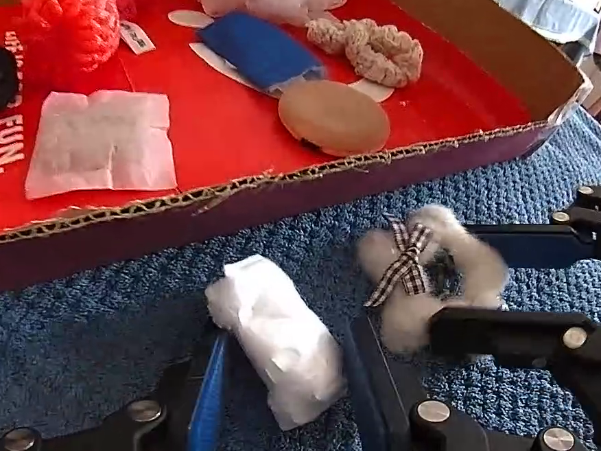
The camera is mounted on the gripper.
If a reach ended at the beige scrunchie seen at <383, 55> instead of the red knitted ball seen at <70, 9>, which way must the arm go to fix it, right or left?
left
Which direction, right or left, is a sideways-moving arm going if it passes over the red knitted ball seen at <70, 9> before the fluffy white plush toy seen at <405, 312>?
right
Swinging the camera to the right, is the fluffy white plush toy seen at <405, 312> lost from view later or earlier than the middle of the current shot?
later
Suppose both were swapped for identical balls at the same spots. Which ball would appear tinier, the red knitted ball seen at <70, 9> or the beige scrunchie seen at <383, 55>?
the beige scrunchie
